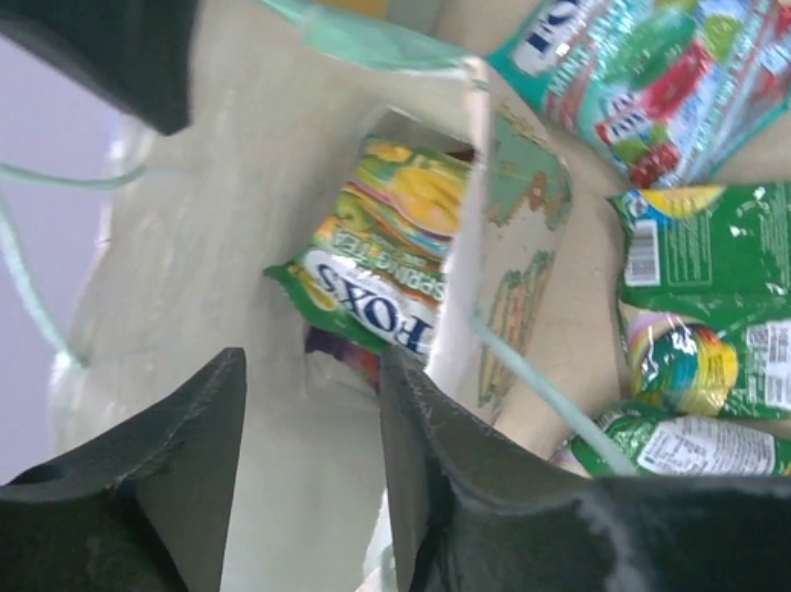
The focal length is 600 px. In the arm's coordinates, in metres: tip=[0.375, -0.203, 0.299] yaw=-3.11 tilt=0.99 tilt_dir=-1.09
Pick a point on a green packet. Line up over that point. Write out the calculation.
Green packet: at (723, 283)
Going straight down, the gripper lands at: (567, 308)
Gap right in the picture ≈ 0.087 m
Gap up in the picture ≈ 0.018 m
Picture right, in the arm's axes = (cos(yaw), sin(yaw)) = (cos(-3.11), sin(-3.11)) = (-1.000, -0.032)
Picture up, in the arm's axes = (-sin(yaw), cos(yaw)) = (0.032, -1.000)
Move = gap right × picture right + gap up × picture up = 0.087 × (-1.000, -0.032) + 0.018 × (0.032, -1.000) = (-0.086, -0.021) m
Goal = tip + move = (0.375, -0.203) + (-0.086, -0.021) = (0.289, -0.224) m
Length of the move = √((-0.086)² + (-0.021)²) = 0.089 m
Lined up before the move (within 0.02 m)? 0.089 ≥ 0.02, so no
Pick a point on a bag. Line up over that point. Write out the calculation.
Bag: at (298, 77)
Going straight down, the gripper lands at: (567, 308)
Gap right in the picture ≈ -0.098 m
Gap up in the picture ≈ 0.125 m
Picture right, in the arm's axes = (cos(yaw), sin(yaw)) = (cos(-3.11), sin(-3.11)) = (-1.000, -0.032)
Picture up, in the arm's axes = (-sin(yaw), cos(yaw)) = (0.032, -1.000)
Move = gap right × picture right + gap up × picture up = -0.098 × (-1.000, -0.032) + 0.125 × (0.032, -1.000) = (0.102, -0.122) m
Goal = tip + move = (0.375, -0.203) + (0.102, -0.122) = (0.477, -0.325) m
Length of the move = √(0.102² + (-0.122)²) = 0.159 m
Lined up before the move (within 0.02 m)? 0.159 ≥ 0.02, so no
